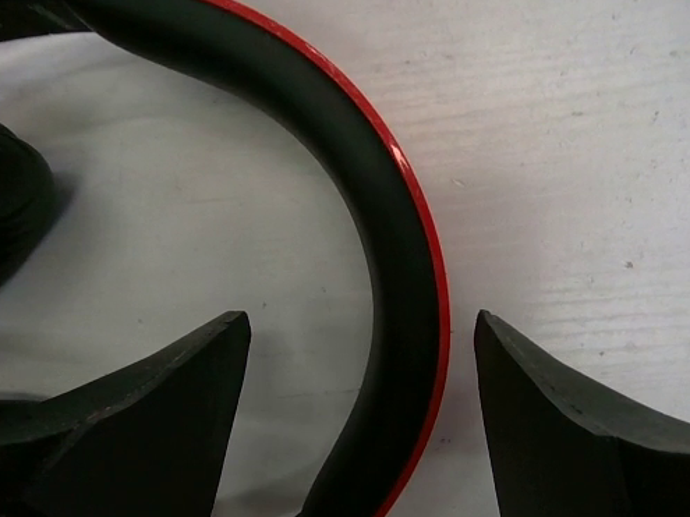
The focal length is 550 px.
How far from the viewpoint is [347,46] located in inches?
6.03

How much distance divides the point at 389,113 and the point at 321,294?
56 millimetres

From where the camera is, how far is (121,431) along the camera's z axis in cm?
8.1

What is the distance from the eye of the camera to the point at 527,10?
144mm

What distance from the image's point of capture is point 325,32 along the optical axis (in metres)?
0.154

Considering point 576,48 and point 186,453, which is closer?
point 186,453

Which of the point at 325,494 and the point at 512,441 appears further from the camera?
the point at 325,494

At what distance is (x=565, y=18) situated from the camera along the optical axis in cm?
14.3

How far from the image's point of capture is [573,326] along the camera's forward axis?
15.3 centimetres

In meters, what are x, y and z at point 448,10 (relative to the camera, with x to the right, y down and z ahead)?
(0.028, -0.068, 0.147)

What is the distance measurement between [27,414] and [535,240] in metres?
0.125

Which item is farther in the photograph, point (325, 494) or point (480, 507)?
point (480, 507)

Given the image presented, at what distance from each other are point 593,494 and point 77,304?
0.528 ft

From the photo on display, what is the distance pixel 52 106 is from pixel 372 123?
108mm

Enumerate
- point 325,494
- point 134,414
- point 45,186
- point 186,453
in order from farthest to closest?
1. point 45,186
2. point 325,494
3. point 186,453
4. point 134,414

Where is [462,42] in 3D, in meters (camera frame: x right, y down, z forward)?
(0.032, -0.059, 0.148)

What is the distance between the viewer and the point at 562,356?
155mm

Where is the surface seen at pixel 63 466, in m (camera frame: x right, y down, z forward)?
(-0.033, 0.025, 0.067)

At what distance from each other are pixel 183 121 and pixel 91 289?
60mm

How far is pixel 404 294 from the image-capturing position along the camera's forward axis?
0.405 ft

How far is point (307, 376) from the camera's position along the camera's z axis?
0.552 feet

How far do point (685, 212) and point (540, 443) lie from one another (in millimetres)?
92

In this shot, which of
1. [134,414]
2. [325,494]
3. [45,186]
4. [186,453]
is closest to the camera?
[134,414]
